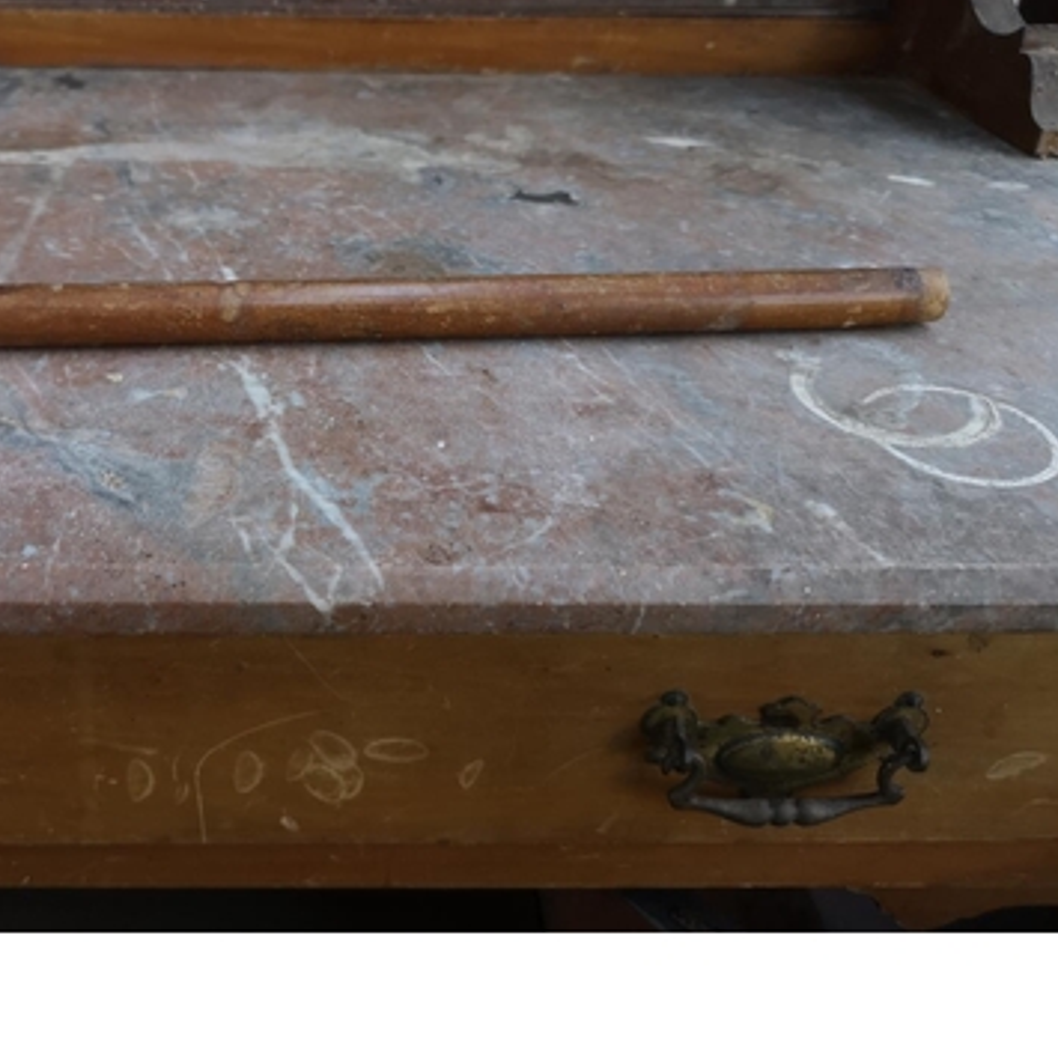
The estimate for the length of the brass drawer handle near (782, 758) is 4.1 in.
